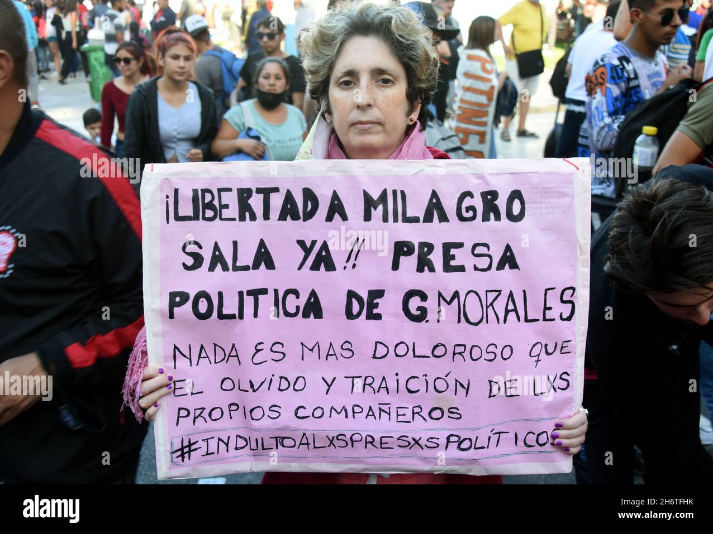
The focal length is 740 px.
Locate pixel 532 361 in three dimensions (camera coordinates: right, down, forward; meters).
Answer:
(0.50, 0.27, 2.08)

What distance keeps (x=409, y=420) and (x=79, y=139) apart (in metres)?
1.30

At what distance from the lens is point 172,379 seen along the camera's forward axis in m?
2.12

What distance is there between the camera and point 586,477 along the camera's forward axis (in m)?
2.76

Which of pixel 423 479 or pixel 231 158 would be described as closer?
pixel 423 479

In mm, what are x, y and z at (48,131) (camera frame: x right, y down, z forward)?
(-926, -408, 2211)

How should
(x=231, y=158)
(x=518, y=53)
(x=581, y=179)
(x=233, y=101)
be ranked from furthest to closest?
(x=518, y=53) > (x=233, y=101) > (x=231, y=158) > (x=581, y=179)

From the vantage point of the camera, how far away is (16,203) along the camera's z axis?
210cm

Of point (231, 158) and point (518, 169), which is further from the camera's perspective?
point (231, 158)

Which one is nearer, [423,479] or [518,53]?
[423,479]

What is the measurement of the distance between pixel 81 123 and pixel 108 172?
1002cm

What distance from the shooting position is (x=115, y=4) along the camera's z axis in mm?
12103

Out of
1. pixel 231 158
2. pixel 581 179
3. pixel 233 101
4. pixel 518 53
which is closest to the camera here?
pixel 581 179

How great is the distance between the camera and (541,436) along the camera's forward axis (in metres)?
2.10

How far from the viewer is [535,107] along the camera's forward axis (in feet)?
42.7

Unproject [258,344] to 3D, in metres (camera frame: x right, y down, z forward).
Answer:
(-0.28, 0.22, 2.11)

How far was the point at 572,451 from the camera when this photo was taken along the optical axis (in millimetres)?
2100

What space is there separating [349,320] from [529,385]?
1.78 ft

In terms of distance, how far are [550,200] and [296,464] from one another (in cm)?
105

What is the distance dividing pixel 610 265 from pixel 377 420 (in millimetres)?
824

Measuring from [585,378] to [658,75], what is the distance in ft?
8.25

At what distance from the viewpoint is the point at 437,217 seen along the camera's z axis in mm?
2074

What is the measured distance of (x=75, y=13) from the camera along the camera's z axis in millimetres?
15091
